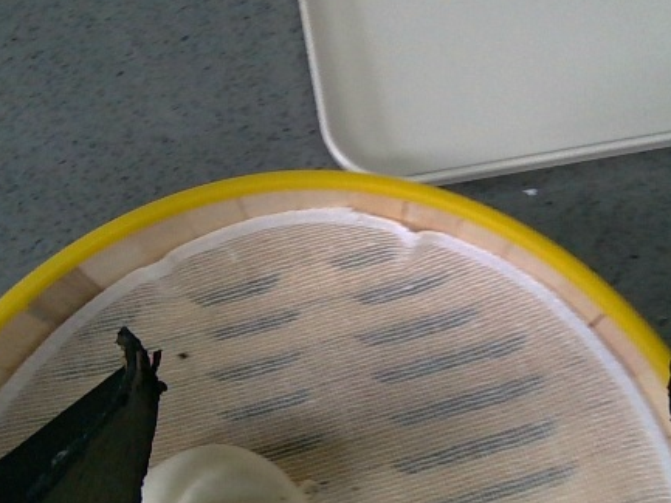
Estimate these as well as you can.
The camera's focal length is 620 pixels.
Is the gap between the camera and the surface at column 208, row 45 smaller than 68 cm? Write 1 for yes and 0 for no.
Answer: 1
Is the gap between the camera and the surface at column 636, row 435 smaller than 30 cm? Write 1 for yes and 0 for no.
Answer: 1
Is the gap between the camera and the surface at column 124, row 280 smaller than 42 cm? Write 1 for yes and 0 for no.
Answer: 1
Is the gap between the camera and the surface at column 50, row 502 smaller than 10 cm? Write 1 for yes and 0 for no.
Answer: 1
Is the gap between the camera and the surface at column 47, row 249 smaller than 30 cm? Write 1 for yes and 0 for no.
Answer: 1
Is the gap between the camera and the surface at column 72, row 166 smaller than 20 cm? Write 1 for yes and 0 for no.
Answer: 0
